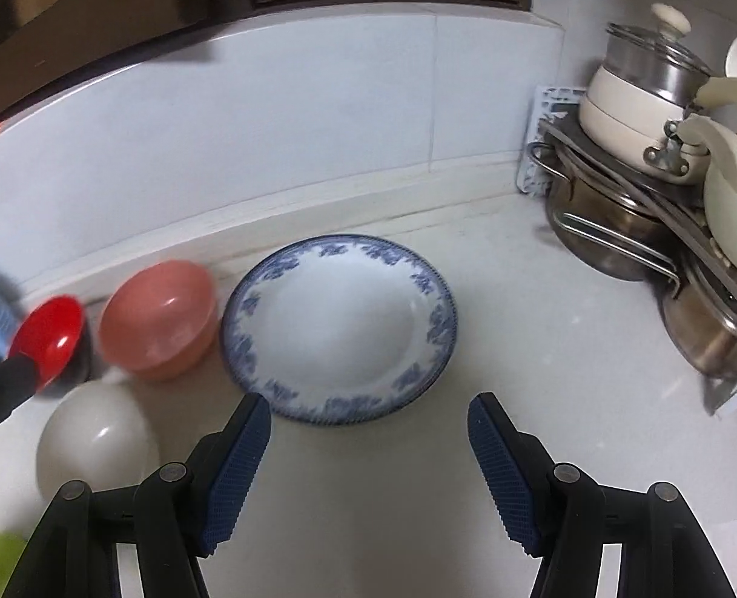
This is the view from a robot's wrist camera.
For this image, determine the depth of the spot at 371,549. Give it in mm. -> 211 mm
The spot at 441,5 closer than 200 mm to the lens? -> no
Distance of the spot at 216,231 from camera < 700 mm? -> yes
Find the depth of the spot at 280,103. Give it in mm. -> 308 mm
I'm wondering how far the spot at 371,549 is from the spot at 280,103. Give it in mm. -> 375 mm
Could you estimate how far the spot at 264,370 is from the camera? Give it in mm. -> 304 mm
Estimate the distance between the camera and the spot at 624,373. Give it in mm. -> 287 mm
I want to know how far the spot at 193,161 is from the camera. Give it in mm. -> 318 mm
